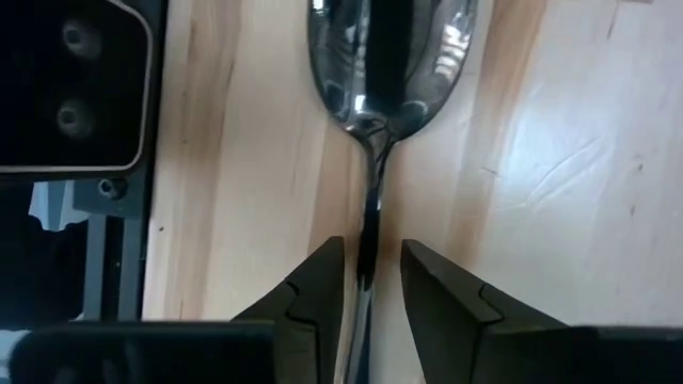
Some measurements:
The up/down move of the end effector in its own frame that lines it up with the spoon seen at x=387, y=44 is 6 cm up.
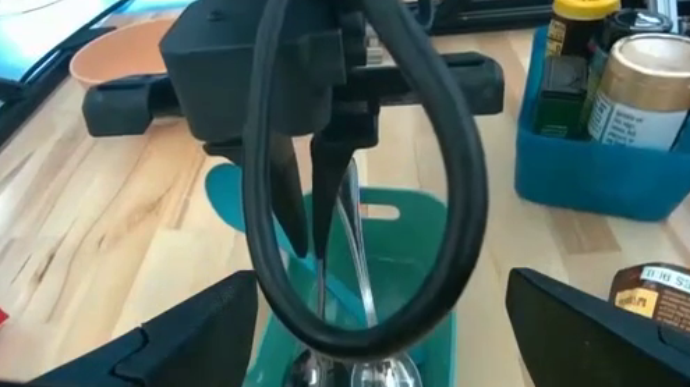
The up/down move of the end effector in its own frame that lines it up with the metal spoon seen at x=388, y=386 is 11 cm down.
